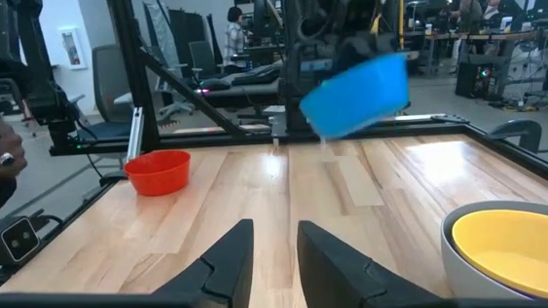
Q: Would the part of the grey bowl @ 473,286 survive a crop that discards the right half of the image?
A: No.
Q: Where would you grab the light blue bowl @ 363,96, its left or right side, to pull it out toward the nearest side edge of the image?
A: Right.
